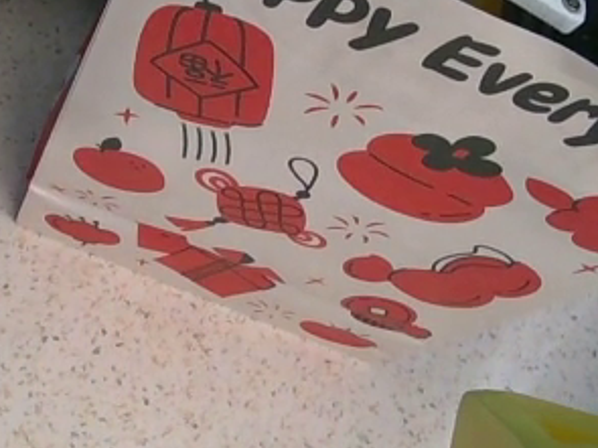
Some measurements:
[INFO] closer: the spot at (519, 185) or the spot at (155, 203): The spot at (519, 185)
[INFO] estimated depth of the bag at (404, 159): 9.9 inches
